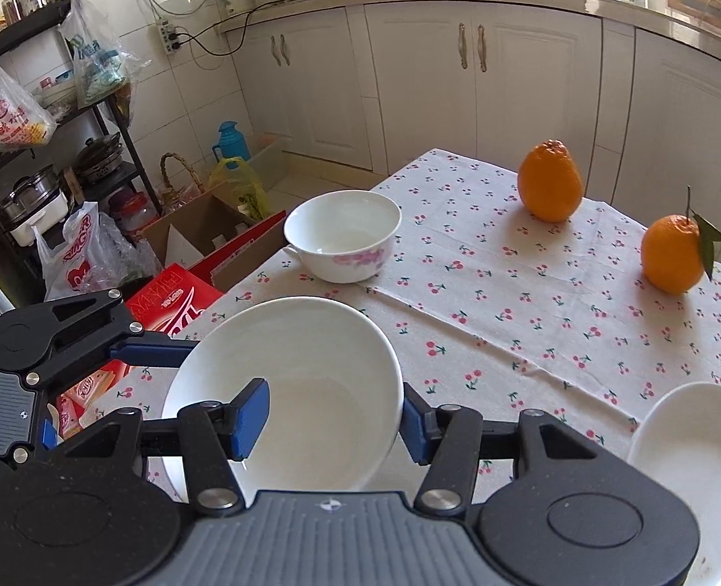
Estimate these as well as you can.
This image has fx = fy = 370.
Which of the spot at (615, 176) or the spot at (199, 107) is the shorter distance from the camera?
spot at (615, 176)

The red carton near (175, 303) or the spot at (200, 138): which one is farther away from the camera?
spot at (200, 138)

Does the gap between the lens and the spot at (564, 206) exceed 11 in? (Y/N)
Y

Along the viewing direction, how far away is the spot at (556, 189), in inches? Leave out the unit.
14.5

